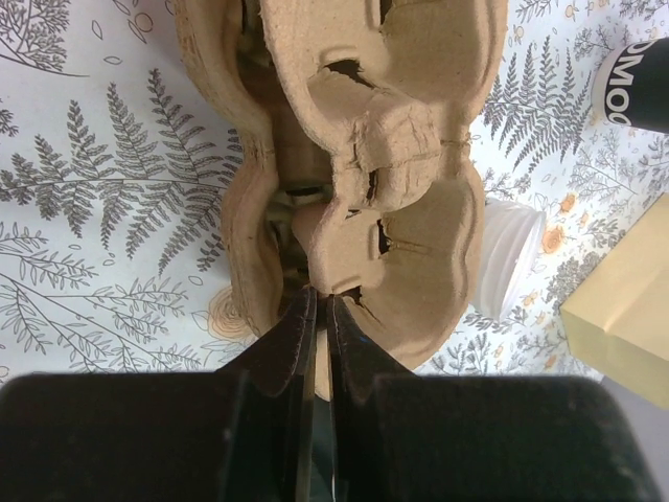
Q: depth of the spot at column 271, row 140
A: approx. 15.6 cm
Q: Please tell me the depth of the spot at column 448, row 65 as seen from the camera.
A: approx. 16.5 cm
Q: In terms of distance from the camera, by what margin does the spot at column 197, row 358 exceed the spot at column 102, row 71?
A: approx. 7.5 cm
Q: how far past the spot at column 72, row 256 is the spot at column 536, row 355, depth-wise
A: approx. 29.0 cm
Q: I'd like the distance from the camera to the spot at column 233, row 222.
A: approx. 16.6 cm
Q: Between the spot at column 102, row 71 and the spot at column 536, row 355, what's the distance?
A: approx. 50.8 cm
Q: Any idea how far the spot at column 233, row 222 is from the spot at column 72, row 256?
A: approx. 9.2 cm
